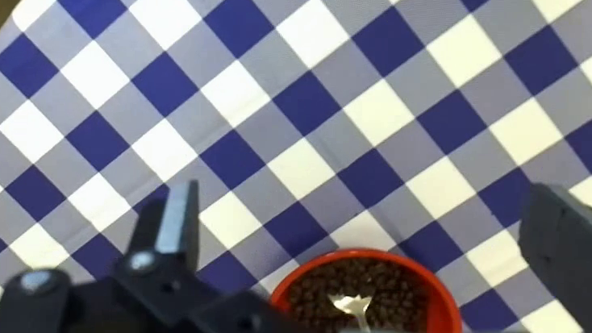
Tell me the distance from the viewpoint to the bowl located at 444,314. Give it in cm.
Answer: ~51.2 cm
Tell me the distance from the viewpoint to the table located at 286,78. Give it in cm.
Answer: ~47.9 cm
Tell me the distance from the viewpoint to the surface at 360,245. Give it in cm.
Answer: ~53.7 cm
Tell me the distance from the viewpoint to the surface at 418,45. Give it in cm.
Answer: ~46.8 cm
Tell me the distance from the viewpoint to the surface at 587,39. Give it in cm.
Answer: ~46.6 cm
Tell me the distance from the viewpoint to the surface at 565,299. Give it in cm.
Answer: ~14.8 cm
